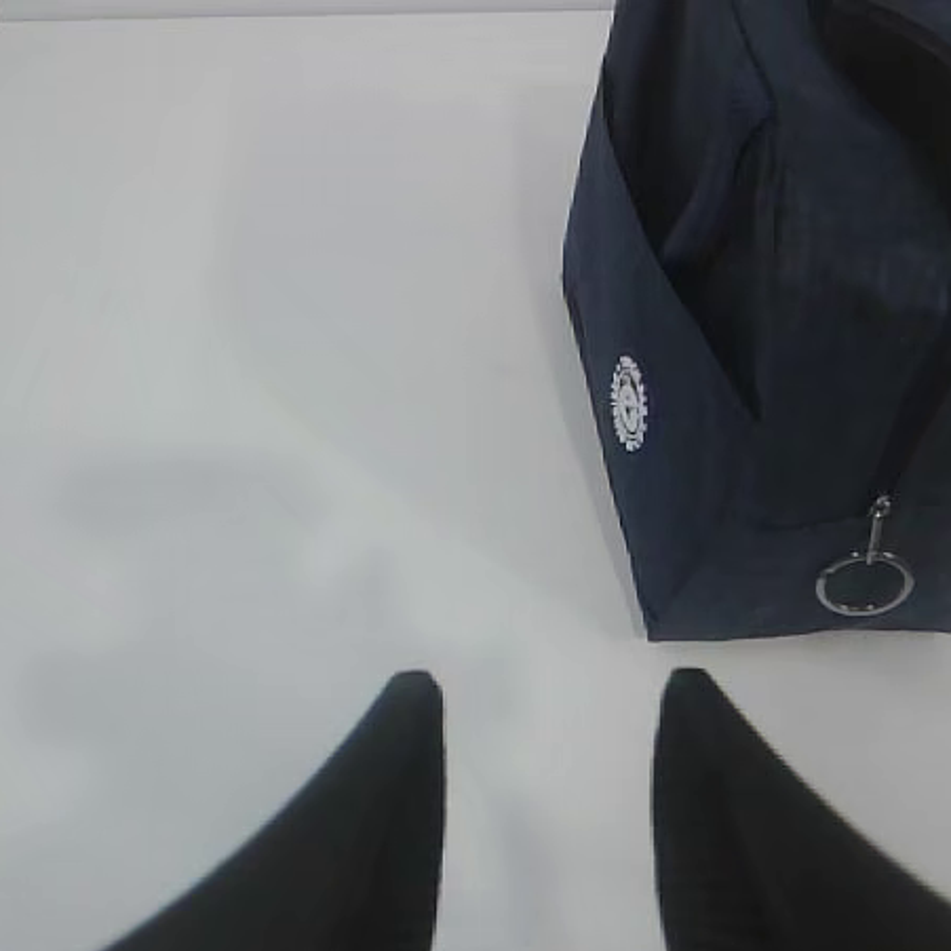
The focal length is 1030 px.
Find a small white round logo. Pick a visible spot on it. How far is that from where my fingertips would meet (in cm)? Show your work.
Where the fingertips would meet: at (548, 745), depth: about 12.0 cm
Small white round logo: at (627, 399), depth: about 36.1 cm
Forward = object depth - fingertip depth = 36.1 - 12.0 = 24.1 cm
Right of the fingertips: about 3.2 cm
Down from the fingertips: about -5.7 cm
Distance = sqrt(forward^2 + right^2 + down^2) = sqrt(24.1^2 + 3.2^2 + (-5.7)^2) = 25.0 cm
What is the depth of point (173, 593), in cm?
38.0
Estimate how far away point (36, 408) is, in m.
0.43
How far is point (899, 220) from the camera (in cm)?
26.0
